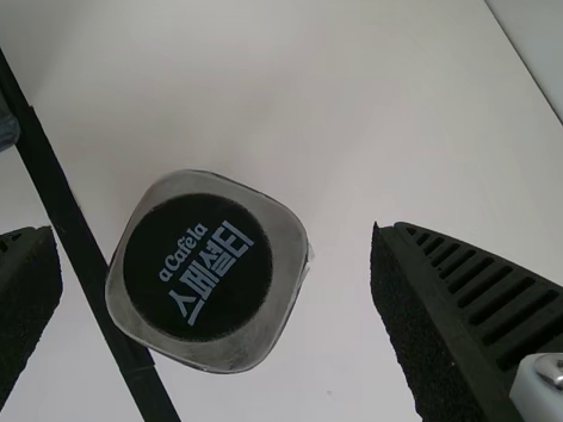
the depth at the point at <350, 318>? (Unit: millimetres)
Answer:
285 millimetres or so.
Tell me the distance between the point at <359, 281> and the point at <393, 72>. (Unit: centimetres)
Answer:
About 13.9 centimetres, straight-line.
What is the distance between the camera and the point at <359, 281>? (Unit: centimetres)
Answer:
Close to 28.9 centimetres.
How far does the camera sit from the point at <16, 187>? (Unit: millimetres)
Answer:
The camera is 276 millimetres from the point at <16, 187>.
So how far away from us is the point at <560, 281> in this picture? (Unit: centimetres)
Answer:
Estimated at 30.4 centimetres.
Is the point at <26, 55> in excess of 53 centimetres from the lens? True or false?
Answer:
False
